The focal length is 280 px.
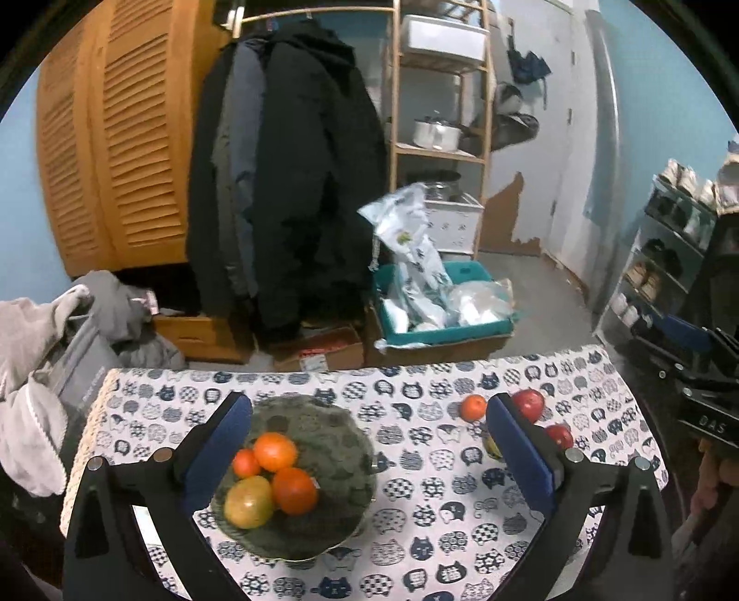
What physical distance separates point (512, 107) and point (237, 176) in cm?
87.1

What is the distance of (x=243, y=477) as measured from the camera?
0.32 metres

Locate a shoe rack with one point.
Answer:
(665,258)

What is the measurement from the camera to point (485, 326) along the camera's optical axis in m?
0.65

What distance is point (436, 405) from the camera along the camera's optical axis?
0.46 m

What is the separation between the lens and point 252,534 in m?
0.27

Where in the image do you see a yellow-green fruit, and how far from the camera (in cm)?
[248,501], 26.6 cm

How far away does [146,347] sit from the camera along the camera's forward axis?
72.8cm

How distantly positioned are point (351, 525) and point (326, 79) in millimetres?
823

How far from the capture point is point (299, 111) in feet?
1.54

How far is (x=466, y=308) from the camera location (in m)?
0.69

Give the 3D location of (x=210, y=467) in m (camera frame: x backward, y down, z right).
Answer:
(-0.071, 0.050, -0.050)

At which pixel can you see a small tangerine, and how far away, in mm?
(245, 463), 328 mm

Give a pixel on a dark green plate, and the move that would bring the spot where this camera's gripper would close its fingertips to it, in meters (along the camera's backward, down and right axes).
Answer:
(333,438), offset (-0.268, 0.158, -0.052)

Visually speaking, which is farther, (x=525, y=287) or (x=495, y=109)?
(x=525, y=287)

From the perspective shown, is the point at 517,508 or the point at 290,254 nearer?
the point at 517,508

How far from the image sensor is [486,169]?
0.74 meters

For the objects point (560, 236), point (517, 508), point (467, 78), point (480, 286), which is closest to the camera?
point (517, 508)

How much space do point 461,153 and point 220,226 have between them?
2.330 feet

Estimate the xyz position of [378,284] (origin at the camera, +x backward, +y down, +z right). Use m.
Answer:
(-0.783, -0.076, 0.030)

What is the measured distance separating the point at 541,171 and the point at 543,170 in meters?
0.02
